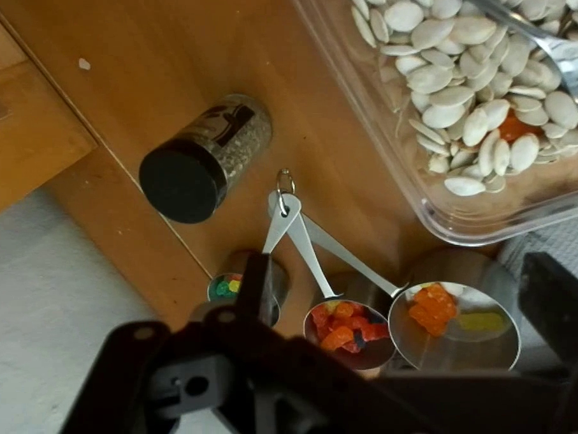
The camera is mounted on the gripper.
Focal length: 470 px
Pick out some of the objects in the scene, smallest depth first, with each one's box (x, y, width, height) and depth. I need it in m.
white pumpkin seed: [449, 17, 48, 28], 0.213 m
white pumpkin seed: [411, 19, 43, 31], 0.216 m
white pumpkin seed: [351, 6, 25, 42], 0.219 m
white pumpkin seed: [515, 108, 34, 18], 0.222 m
white pumpkin seed: [395, 55, 33, 21], 0.224 m
white pumpkin seed: [430, 86, 45, 21], 0.224 m
white pumpkin seed: [463, 108, 25, 39], 0.226 m
white pumpkin seed: [422, 105, 44, 34], 0.229 m
white pumpkin seed: [510, 134, 29, 38], 0.230 m
white pumpkin seed: [493, 138, 17, 38], 0.231 m
spice jar: [139, 94, 133, 129], 0.236 m
white pumpkin seed: [444, 177, 42, 20], 0.246 m

